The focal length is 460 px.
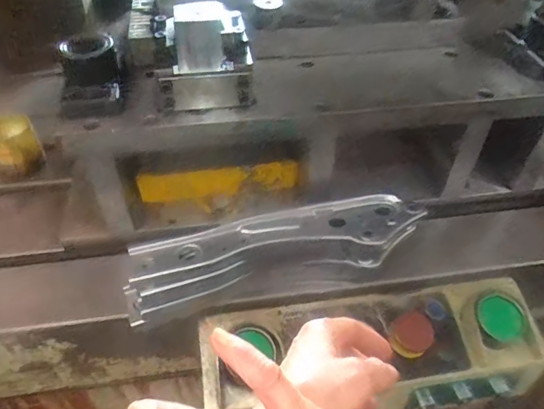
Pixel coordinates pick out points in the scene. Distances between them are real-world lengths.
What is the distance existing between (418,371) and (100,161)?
0.549 m

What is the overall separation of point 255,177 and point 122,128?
240 millimetres

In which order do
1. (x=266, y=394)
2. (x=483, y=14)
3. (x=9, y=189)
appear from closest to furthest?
(x=266, y=394)
(x=9, y=189)
(x=483, y=14)

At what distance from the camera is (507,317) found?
0.700 metres

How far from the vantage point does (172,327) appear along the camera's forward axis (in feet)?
2.315

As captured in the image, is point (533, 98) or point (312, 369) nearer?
point (312, 369)

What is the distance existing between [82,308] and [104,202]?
0.171m

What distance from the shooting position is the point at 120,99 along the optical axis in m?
0.638

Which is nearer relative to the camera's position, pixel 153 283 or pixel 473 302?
pixel 153 283

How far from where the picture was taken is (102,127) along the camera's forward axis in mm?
617

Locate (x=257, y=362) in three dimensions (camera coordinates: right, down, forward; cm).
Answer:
(-0.8, 8.2, 24.1)

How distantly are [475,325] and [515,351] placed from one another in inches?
2.59

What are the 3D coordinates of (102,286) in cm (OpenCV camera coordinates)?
(-26.8, 13.0, 73.3)

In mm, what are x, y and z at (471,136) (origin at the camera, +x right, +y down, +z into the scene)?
(308, -104, 715)

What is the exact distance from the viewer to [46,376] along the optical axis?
74.7cm

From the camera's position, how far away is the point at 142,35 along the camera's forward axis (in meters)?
0.682

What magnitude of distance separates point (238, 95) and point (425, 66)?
313mm

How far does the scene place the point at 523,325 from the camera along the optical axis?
689mm

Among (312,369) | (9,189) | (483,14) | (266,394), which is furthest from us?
(483,14)

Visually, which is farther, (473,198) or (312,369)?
(473,198)

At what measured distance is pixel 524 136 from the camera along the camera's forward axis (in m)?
0.743

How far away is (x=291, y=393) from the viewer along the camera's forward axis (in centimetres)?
23.9

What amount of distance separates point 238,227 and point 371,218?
0.647ft
